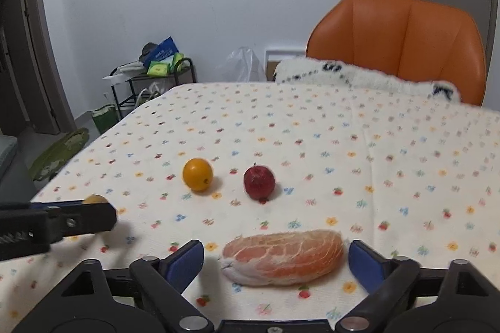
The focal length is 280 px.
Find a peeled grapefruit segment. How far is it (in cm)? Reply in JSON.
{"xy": [284, 258], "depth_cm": 13.8}
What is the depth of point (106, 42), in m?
1.706
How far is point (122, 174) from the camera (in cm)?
24.3
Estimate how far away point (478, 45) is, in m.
0.439
